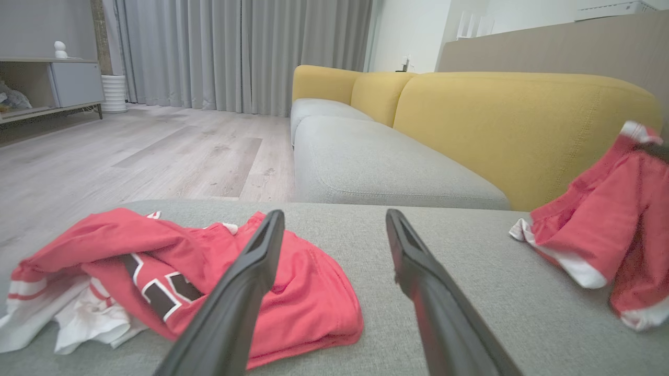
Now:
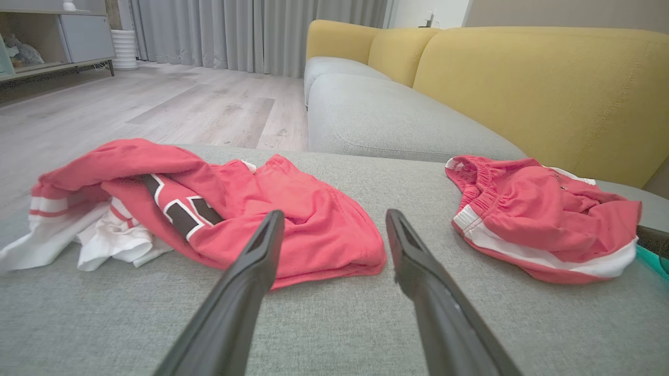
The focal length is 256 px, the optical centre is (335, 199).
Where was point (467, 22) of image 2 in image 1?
[439, 66]
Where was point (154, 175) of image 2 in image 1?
[134, 254]
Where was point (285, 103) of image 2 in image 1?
[272, 142]
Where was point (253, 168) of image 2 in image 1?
[234, 229]
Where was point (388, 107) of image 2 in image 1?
[369, 150]
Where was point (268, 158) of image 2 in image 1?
[250, 215]
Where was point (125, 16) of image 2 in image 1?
[116, 63]
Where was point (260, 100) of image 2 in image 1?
[247, 140]
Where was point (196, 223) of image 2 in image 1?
[174, 304]
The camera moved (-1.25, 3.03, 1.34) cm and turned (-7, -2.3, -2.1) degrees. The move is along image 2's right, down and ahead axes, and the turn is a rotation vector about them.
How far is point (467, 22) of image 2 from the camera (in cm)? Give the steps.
In image 1: (439, 66)
Lens distortion: small
Without the rotation = (439, 66) rotated by (7, 2.3, 2.1) degrees = (466, 25)
Parallax in y = 25 - 22 = 3 px, too small to triangulate
Depth by eye: about 155.2 cm
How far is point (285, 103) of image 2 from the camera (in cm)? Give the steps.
In image 1: (272, 142)
Lens distortion: small
Without the rotation = (272, 142) rotated by (7, 2.3, 2.1) degrees = (284, 107)
Parallax in y = 107 - 103 = 4 px, too small to triangulate
Depth by eye: about 212.2 cm
